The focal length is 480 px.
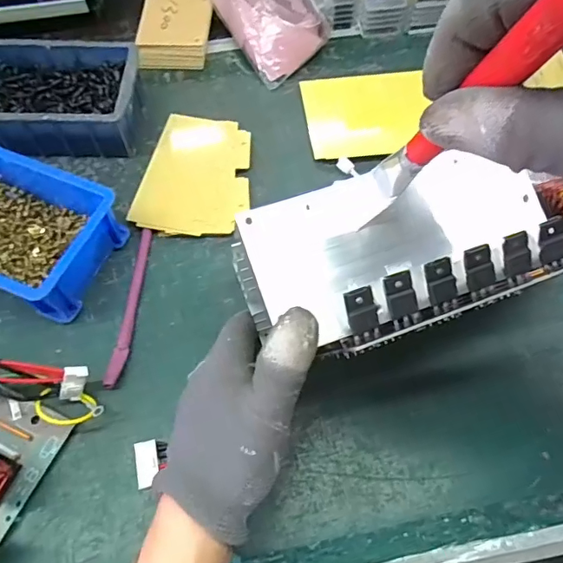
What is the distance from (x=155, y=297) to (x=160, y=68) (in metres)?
0.255

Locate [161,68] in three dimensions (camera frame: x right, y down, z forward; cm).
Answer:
(-12.2, -21.7, 49.3)

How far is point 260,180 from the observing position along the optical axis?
426 mm

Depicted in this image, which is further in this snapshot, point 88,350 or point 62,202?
point 62,202

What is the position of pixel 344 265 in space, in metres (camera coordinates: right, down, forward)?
(0.034, -0.009, 0.261)

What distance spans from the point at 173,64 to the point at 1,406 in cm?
35.3

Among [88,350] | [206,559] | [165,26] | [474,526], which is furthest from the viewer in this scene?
[165,26]

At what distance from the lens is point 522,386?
1.154 feet

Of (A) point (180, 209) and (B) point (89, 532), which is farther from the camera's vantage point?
(A) point (180, 209)

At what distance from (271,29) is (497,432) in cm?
41.0

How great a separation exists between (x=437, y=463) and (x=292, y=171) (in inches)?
10.35

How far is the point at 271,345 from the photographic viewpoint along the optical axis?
23.4 cm

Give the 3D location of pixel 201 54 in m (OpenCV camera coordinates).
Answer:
(-0.082, -0.233, 0.493)

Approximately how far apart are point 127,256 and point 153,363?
3.72 inches

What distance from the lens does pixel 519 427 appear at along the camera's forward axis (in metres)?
0.339

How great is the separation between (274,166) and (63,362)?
0.774 feet

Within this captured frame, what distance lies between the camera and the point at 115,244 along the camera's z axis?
0.396 meters

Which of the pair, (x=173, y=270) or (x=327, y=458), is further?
(x=173, y=270)

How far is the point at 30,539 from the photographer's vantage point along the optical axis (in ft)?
1.021

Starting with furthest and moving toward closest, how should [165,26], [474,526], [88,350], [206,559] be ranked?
[165,26], [88,350], [474,526], [206,559]

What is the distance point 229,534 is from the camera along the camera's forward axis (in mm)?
236

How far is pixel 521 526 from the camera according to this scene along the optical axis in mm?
310

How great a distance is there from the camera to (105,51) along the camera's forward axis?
45.1 centimetres
